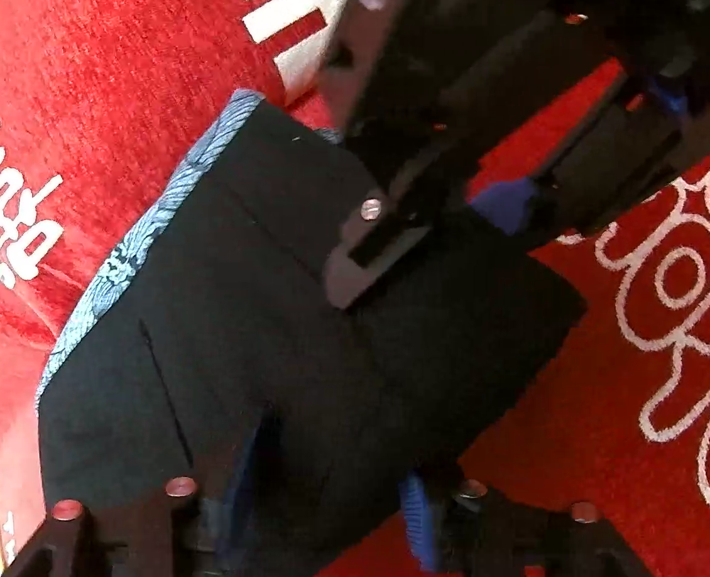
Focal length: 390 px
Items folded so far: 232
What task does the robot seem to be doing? Probably handling or folding a piece of cloth.
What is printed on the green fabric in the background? The background fabric is red, not green.
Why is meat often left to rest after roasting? Resting helps the meat keep its juices when it is cut.
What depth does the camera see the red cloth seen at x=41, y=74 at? 8.6 inches.
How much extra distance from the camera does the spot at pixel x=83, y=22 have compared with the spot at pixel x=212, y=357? 2.1 inches.
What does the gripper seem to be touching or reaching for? A black cloth item with patterned blue trim.
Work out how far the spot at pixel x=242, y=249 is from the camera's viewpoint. 7.1 inches.
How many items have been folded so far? 232 items.
